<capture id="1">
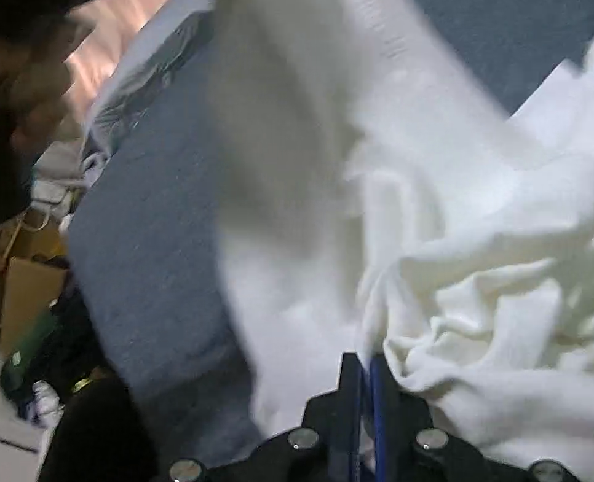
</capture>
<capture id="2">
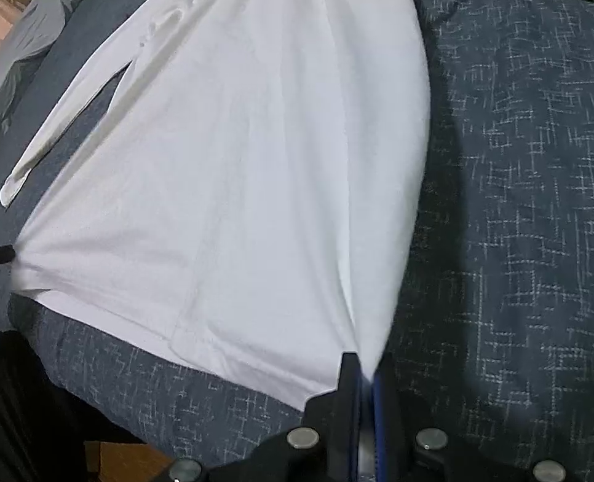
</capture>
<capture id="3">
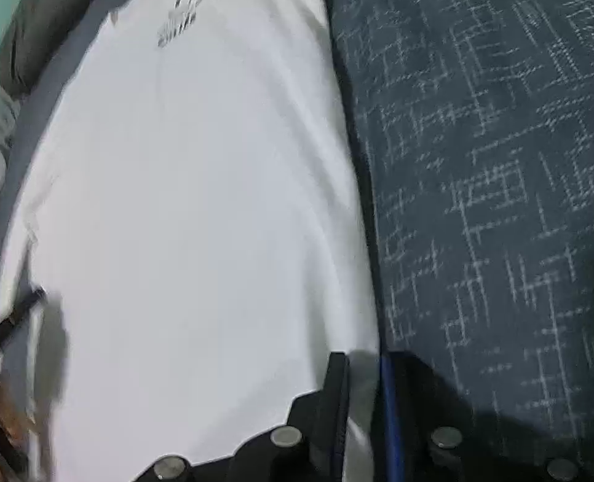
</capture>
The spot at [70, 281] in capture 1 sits 122.1 centimeters from the camera.
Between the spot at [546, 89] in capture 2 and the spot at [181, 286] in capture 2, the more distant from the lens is the spot at [181, 286] in capture 2.
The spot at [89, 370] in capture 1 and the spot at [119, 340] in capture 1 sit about 76.9 centimeters from each other.
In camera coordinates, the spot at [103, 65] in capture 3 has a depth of 40.0 centimeters.
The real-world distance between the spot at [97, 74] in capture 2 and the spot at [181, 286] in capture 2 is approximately 49.1 centimeters.
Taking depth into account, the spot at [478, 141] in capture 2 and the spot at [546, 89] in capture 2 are 5.5 centimeters apart.
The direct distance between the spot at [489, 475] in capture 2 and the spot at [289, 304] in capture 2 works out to 14.5 centimeters.
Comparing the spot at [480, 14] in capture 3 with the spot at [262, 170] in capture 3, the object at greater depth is the spot at [262, 170] in capture 3.
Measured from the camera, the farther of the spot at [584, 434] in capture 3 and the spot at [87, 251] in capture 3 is the spot at [87, 251] in capture 3.
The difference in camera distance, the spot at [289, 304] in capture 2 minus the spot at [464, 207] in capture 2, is 2.7 centimeters.
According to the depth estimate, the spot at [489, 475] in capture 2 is 6.0 centimeters from the camera.
